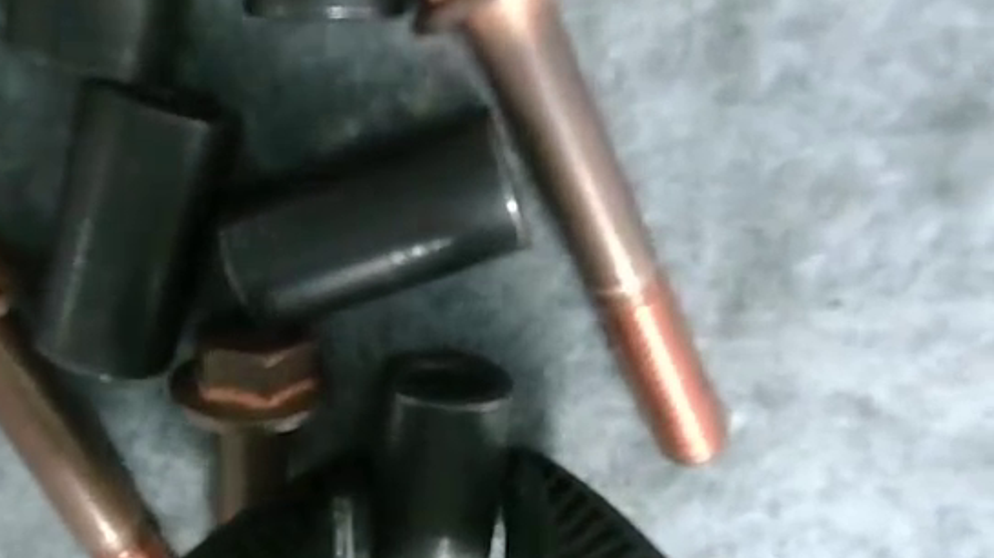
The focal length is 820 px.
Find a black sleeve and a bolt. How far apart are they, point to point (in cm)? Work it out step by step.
Black sleeve: pixel (440, 422), depth ≈ 11.3 cm
Bolt: pixel (573, 230), depth ≈ 11.5 cm
Difference in the image plane ≈ 3.3 cm
Depth difference = 11.5 − 11.3 = 0.2 cm
Distance = √(difference in the image plane² + depth difference²) = √(3.3² + 0.2²) = 3.3 cm
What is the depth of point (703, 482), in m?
0.138
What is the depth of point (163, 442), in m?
0.137
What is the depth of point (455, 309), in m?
0.127
